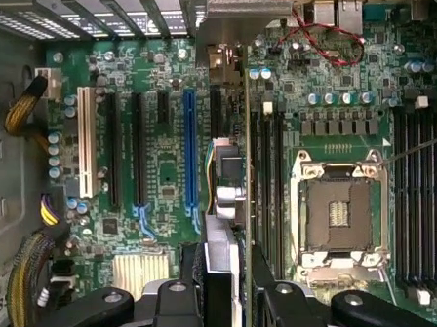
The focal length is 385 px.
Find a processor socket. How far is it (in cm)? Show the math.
Position in the image: (338, 209)
Edge pixels: (339, 163), (339, 269)
Size in the image = 269 - 163 = 106 px
Physical size ≈ 8.2 cm
Depth = focal length * physical size / size in the image = 385 * 8.2 / 106 = 29.8 cm
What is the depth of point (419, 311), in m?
0.30
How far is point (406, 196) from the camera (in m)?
0.30
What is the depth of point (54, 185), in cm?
31.2
